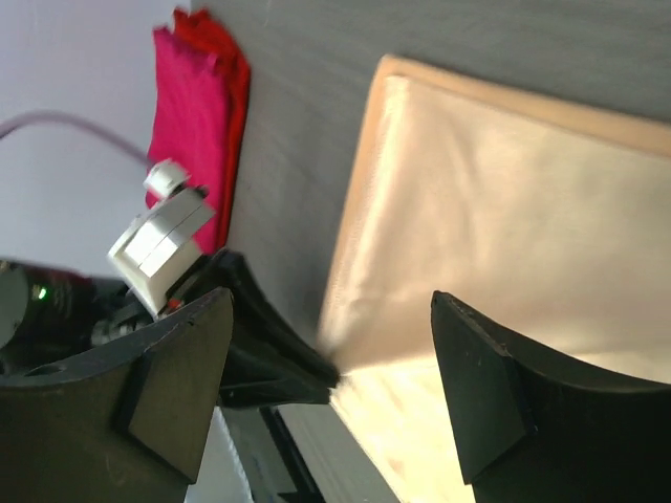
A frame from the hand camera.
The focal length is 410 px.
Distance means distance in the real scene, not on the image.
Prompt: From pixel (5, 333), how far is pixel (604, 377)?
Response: roughly 27.4 cm

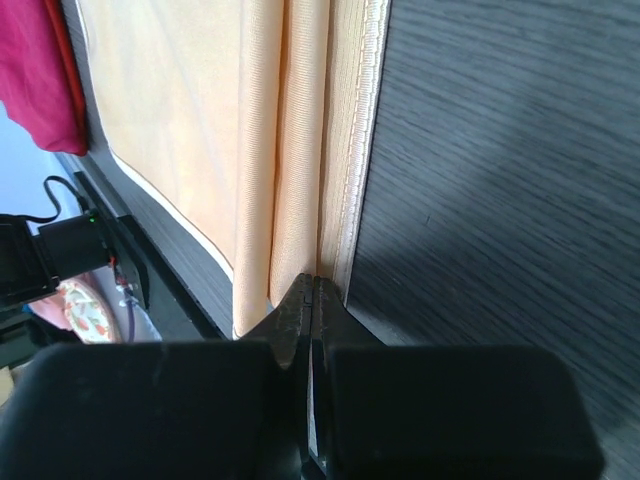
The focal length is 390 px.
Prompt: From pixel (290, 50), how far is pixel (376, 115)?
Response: roughly 3.5 cm

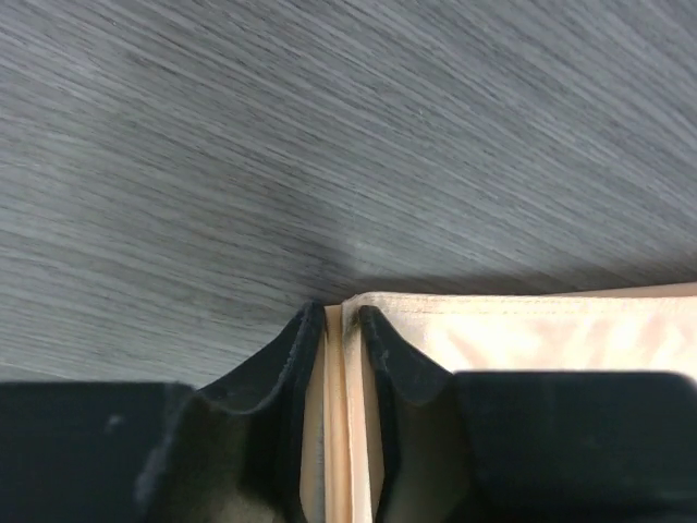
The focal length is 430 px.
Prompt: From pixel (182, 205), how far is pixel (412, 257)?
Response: roughly 7.9 cm

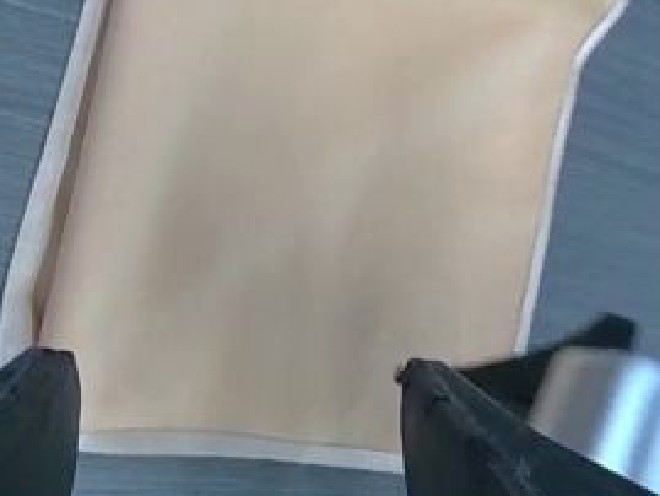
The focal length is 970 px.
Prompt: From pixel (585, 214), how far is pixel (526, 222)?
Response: roughly 4.4 cm

